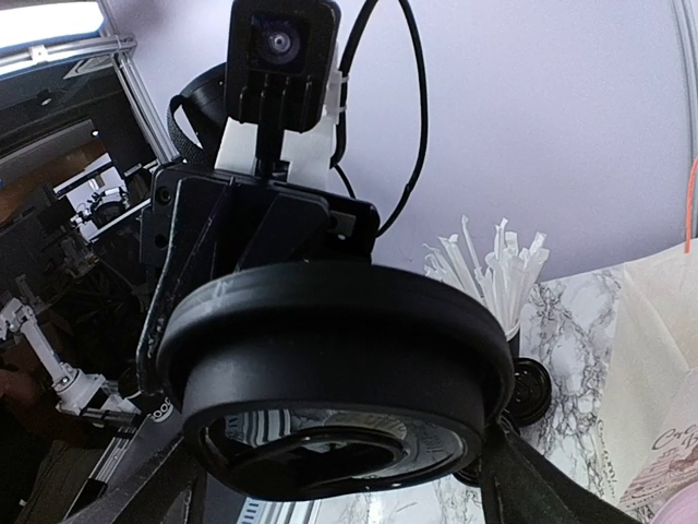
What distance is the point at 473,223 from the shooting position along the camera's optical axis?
0.67 metres

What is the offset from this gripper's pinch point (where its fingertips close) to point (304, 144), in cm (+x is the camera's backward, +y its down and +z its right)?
(-5.3, -9.8, -1.5)

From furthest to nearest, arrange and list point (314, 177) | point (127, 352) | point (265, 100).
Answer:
point (127, 352) → point (314, 177) → point (265, 100)

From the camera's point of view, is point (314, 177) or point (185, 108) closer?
point (314, 177)

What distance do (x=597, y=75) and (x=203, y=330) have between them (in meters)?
0.70

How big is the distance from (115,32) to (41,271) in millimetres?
2884

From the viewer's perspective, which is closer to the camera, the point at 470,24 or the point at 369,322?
the point at 369,322

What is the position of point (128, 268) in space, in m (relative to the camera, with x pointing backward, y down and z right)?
(-2.088, 0.053, -1.317)

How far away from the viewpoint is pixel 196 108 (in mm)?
194

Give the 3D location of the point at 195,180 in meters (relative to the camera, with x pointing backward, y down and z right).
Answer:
(-0.126, -0.028, -0.051)

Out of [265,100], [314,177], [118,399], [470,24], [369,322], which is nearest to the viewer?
[369,322]

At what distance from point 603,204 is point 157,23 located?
933 millimetres

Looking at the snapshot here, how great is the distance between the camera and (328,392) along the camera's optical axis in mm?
55

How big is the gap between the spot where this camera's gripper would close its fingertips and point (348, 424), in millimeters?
26

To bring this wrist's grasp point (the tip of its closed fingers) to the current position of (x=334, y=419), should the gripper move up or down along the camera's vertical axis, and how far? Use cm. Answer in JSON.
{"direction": "up", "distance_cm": 1.8}

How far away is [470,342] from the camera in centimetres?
6.4

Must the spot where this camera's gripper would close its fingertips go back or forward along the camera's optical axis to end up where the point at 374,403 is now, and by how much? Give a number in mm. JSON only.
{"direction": "back", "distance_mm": 38}

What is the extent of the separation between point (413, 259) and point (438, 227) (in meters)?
0.09

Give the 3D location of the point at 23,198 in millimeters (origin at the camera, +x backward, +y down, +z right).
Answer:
(-2570, -561, -2905)

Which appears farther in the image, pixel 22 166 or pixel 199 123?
pixel 22 166

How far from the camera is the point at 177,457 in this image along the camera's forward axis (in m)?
0.07

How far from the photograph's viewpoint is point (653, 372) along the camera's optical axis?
0.19 meters

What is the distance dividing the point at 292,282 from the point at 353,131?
0.61 m

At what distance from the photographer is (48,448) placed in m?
0.74

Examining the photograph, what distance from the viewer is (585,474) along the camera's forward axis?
32.8 centimetres

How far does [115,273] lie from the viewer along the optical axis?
204.6cm

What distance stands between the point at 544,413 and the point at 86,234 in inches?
143.96
